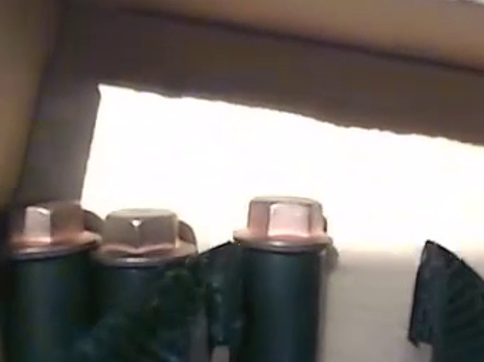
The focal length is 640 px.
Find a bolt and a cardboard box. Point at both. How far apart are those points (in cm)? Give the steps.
Bolt: at (280, 221), depth ≈ 12.9 cm
Cardboard box: at (114, 70), depth ≈ 14.5 cm
Gap in the image plane ≈ 5.0 cm
Depth gap = 14.5 - 12.9 = 1.6 cm
Distance = √(gap in the image plane² + depth gap²) = √(5.0² + 1.6²) = 5.2 cm
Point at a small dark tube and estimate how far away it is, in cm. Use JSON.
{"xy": [47, 302], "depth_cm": 12.5}
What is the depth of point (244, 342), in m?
0.13
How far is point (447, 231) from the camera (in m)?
0.15
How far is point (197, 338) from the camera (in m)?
0.11
